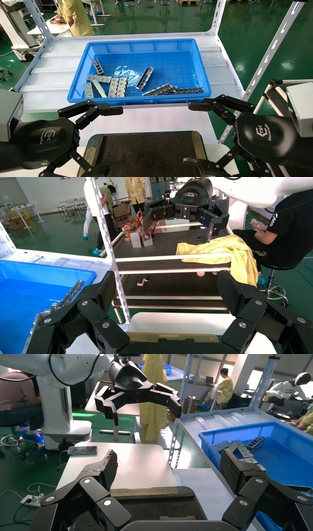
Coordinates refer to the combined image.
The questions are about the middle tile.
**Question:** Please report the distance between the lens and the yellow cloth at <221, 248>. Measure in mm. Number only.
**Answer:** 1083

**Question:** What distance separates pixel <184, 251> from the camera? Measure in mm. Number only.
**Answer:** 1263

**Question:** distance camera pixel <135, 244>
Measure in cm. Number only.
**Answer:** 152.0

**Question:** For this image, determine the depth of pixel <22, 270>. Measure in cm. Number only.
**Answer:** 54.6

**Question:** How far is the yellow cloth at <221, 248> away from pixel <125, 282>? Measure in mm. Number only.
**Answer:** 1038

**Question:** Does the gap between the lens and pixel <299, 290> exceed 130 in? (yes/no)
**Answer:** No.

